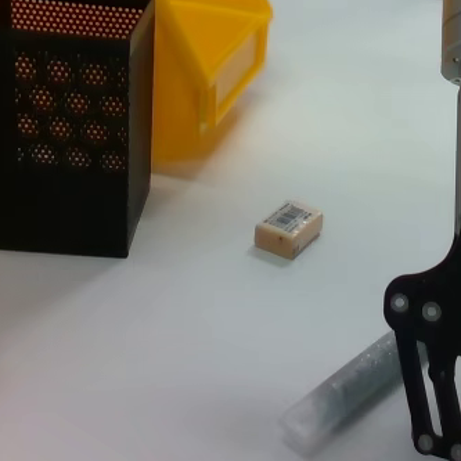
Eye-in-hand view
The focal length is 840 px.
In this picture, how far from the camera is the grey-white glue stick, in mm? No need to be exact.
311 mm
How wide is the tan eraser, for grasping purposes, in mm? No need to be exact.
33 mm
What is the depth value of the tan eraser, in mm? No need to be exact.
410 mm
